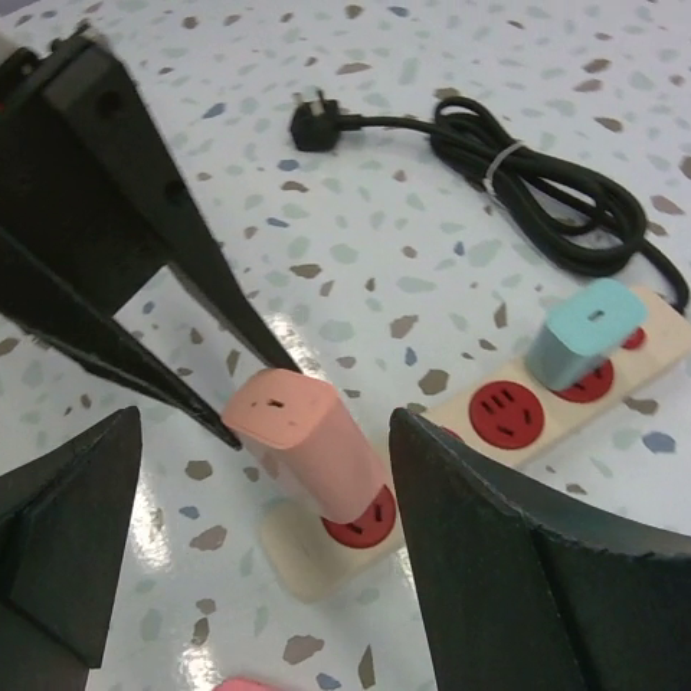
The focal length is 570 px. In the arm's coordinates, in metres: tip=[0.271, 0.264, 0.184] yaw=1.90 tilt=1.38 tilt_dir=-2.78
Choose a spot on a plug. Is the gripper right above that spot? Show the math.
Plug: pixel (313, 446)
Spot straight below the gripper: (276, 453)
Gap right in the image ≈ 0.011 m
Gap up in the image ≈ 0.001 m
Image right, in the arm's axes = (cos(yaw), sin(yaw)) = (cos(1.90), sin(1.90)) = (-0.323, 0.946)
Image up, in the arm's axes = (-sin(yaw), cos(yaw)) = (-0.946, -0.323)
Move = gap right × image right + gap up × image up = 0.011 × (-0.323, 0.946) + 0.001 × (-0.946, -0.323) = (-0.004, 0.010) m
Goal = tip + move = (0.271, 0.264) + (-0.004, 0.010) = (0.267, 0.274) m
Distance to move = √((-0.004)² + 0.010²) = 0.011 m
Lined up (within 0.02 m)? 0.011 < 0.02, so yes
